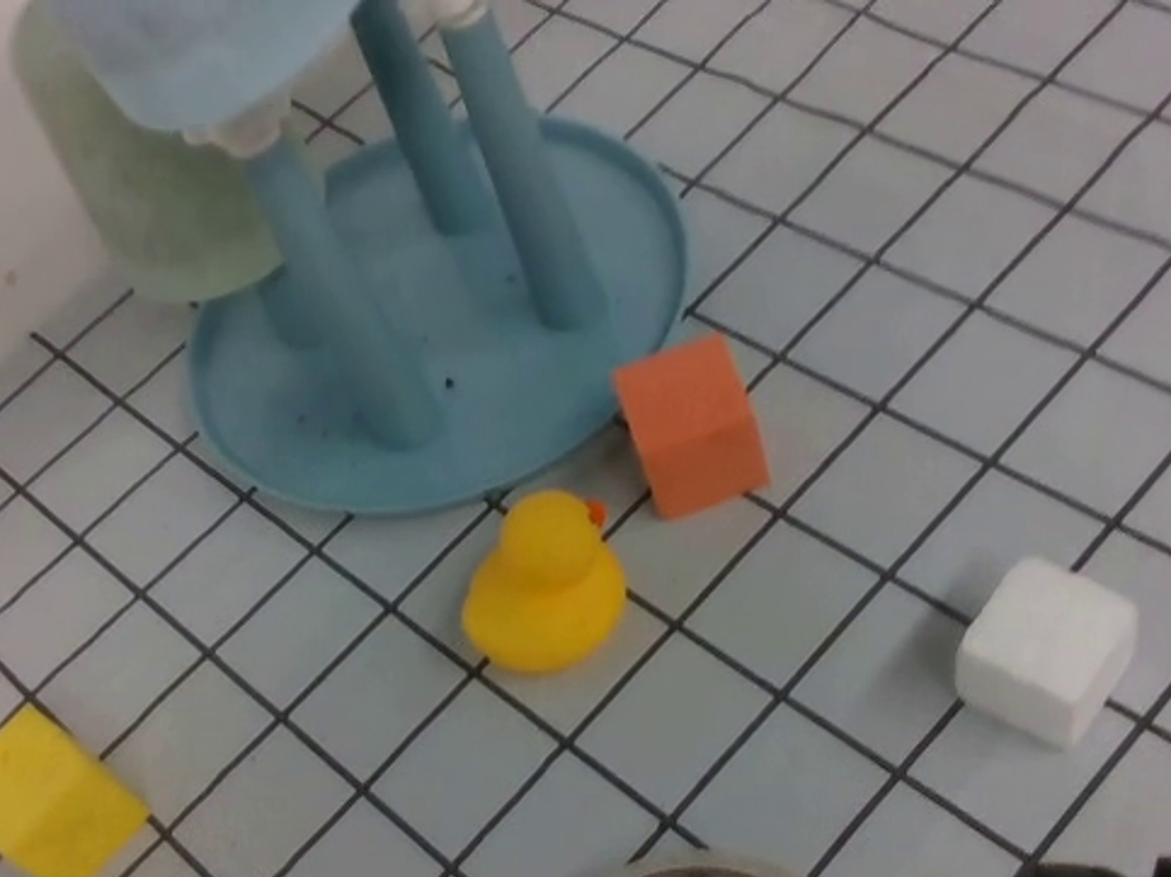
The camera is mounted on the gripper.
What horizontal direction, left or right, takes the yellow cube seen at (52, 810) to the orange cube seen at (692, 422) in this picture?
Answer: Right
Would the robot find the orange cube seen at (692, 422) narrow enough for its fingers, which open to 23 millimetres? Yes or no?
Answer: No
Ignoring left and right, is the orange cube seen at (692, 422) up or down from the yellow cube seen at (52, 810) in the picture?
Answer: Up
